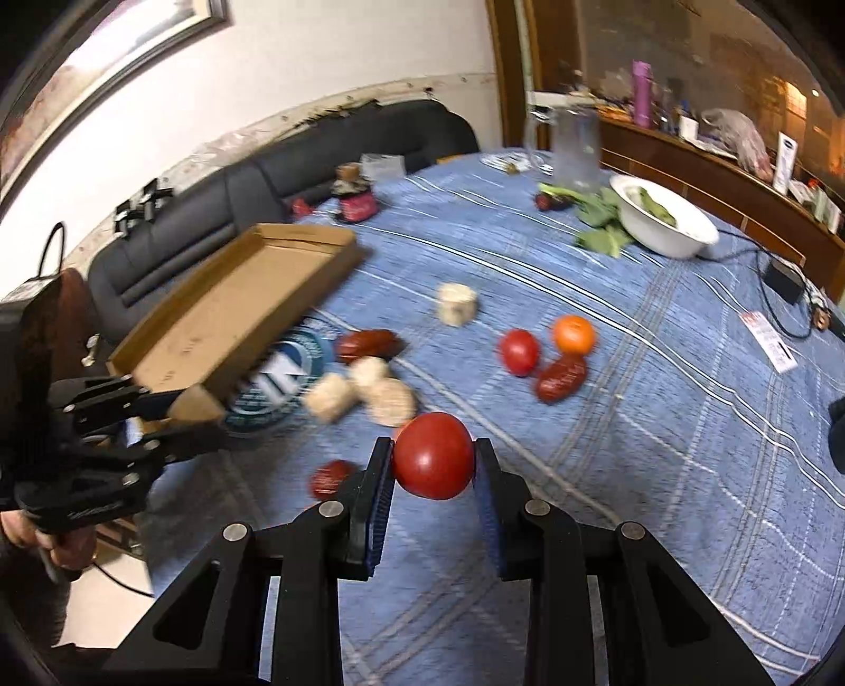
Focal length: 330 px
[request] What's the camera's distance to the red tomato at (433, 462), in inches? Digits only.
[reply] 4.1
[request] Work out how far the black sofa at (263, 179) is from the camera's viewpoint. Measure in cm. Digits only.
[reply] 95.8
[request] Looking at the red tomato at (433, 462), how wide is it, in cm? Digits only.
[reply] 2.8
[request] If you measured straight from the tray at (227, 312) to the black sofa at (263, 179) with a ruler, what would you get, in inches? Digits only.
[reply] 38.2
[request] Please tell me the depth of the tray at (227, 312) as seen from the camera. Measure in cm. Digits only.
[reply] 33.0
